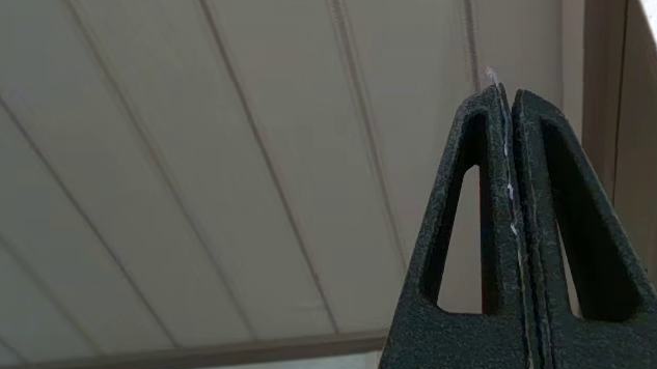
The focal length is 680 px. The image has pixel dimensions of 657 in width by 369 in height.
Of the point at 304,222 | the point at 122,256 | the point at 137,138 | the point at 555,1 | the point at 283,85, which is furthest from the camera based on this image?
the point at 122,256

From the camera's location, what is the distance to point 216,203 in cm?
84.4

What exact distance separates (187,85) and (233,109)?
0.165 ft

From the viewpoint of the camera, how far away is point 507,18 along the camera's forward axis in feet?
1.93

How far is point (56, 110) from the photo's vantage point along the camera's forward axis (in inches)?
29.63

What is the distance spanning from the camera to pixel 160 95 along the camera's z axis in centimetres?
71.8

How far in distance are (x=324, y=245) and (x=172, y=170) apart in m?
0.21

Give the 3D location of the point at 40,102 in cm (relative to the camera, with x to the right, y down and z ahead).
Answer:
(-28.7, -8.7, 74.7)

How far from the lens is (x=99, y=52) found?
0.69m

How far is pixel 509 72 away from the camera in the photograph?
24.97 inches

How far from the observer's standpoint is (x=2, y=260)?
3.255 ft

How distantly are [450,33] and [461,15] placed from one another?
2.2 cm

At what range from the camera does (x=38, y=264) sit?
0.99 meters

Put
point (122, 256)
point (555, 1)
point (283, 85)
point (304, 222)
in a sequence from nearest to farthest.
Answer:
1. point (555, 1)
2. point (283, 85)
3. point (304, 222)
4. point (122, 256)

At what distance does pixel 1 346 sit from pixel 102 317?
0.22 m

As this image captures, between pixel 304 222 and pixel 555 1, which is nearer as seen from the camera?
pixel 555 1

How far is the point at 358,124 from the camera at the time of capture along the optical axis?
0.72 metres

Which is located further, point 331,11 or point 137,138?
point 137,138

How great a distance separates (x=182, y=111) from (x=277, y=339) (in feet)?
1.63

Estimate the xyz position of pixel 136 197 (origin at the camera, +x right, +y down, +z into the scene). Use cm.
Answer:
(-21.9, 1.3, 85.3)

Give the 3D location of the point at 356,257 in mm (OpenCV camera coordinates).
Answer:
(42, 94, 906)

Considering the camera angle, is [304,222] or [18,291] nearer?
[304,222]

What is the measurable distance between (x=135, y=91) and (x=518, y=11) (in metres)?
0.39
